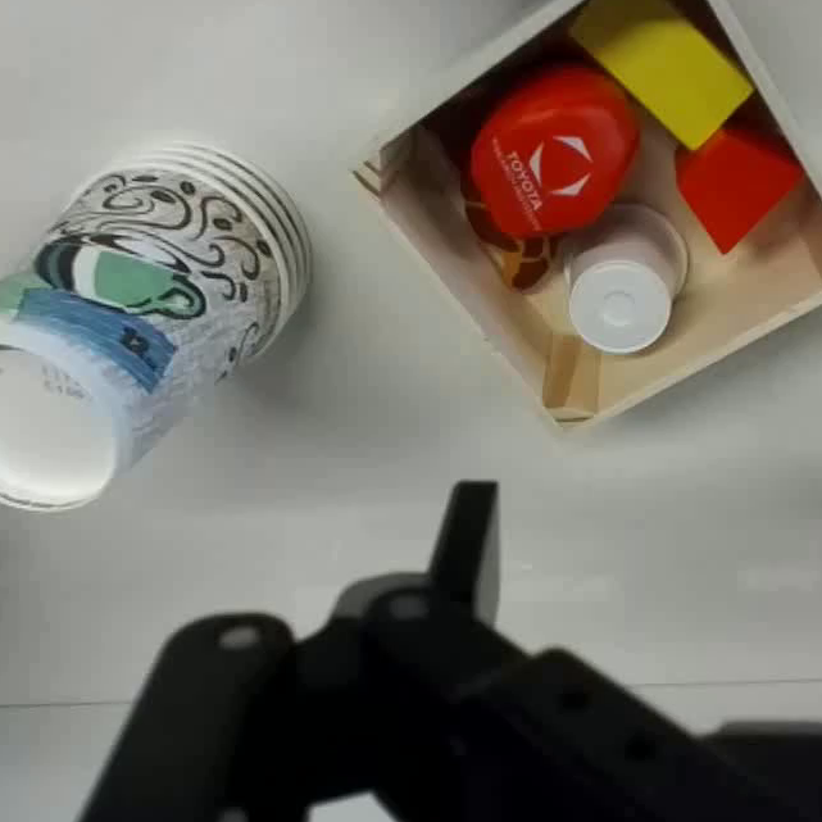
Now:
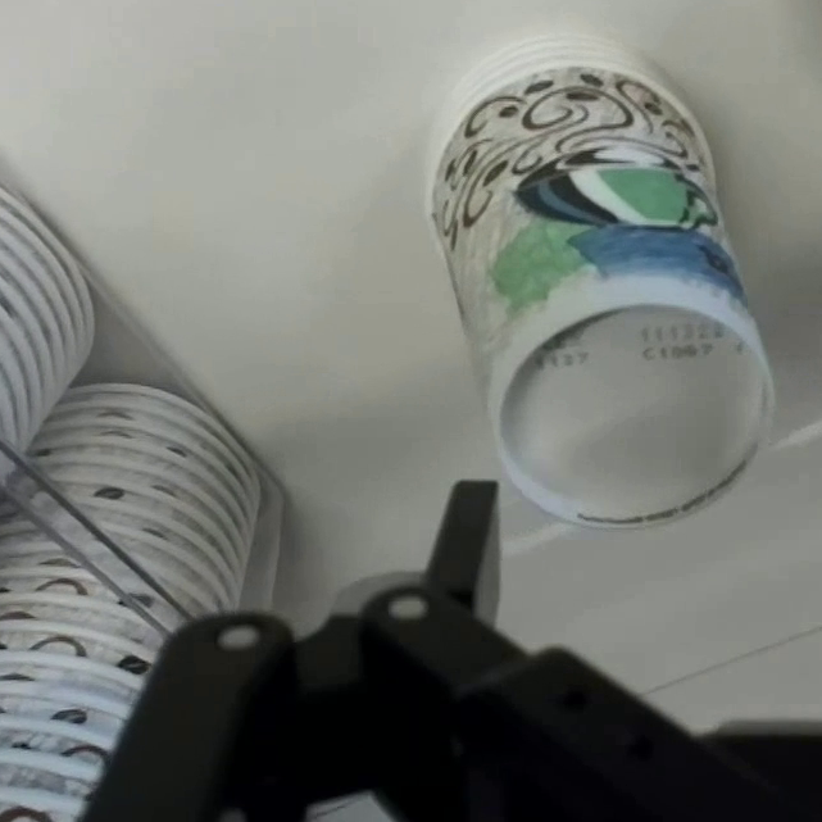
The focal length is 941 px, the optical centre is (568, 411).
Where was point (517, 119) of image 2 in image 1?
[106, 195]
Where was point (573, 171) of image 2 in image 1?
[88, 245]
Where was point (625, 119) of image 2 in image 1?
[177, 224]
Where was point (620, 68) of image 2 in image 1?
[223, 187]
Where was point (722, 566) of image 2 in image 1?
[302, 609]
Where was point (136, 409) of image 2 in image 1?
out of view
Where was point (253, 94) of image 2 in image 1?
out of view
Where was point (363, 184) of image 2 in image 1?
[43, 200]
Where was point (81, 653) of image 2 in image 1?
out of view
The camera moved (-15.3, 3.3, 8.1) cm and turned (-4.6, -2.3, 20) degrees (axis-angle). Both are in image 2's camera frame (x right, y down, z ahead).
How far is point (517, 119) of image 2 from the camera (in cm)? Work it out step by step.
Match in image 1: (106, 195)
Lens distortion: small
Corrected for the turn = (106, 195) rotated by (4.6, 2.3, -20) degrees = (87, 286)
Disparity in x = 87 − 517 = -430 px
Pixels from centre = 87 − 568 = -481 px
Depth = (focal length × move right − pixels from centre × move ahead) / disparity = (941 × (-15.3) − (-481) × 8.1) / (-430) = (-14397.3 − (-3896.1)) / (-430) = -10501.2 / (-430) = 24.4 cm
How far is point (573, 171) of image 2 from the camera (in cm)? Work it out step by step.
Match in image 1: (88, 245)
Lens distortion: small
Corrected for the turn = (88, 245) rotated by (4.6, 2.3, -20) degrees = (89, 339)
Disparity in x = 89 − 573 = -484 px
Pixels from centre = 89 − 568 = -479 px
Depth = (focal length × move right − pixels from centre × move ahead) / disparity = (941 × (-15.3) − (-479) × 8.1) / (-484) = (-14397.3 − (-3879.9)) / (-484) = -10517.4 / (-484) = 21.7 cm
